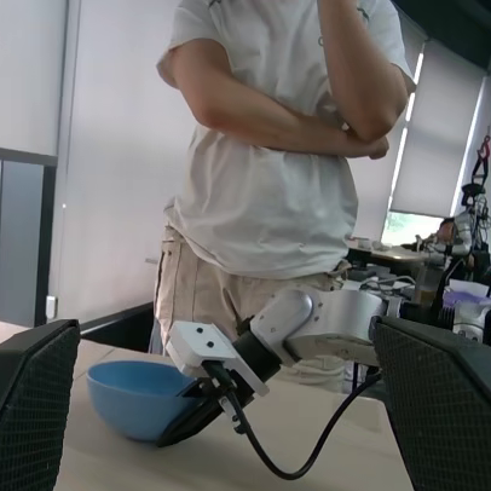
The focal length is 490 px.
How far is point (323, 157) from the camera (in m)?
0.864
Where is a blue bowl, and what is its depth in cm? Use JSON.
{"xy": [136, 399], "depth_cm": 42.8}
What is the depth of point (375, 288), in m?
0.418
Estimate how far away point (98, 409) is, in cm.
45.6
